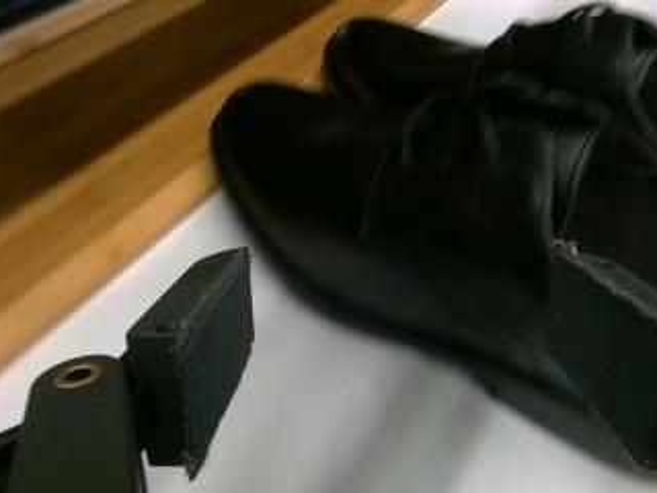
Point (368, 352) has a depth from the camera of 213 millimeters.
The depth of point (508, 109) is 155 millimeters.
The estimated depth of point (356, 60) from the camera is 272 millimeters.
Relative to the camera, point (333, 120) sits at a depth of 218 millimeters.
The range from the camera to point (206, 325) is 76 millimeters.
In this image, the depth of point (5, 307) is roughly 223 millimeters.
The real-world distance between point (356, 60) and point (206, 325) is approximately 236 millimeters.
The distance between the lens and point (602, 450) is 181 millimeters.
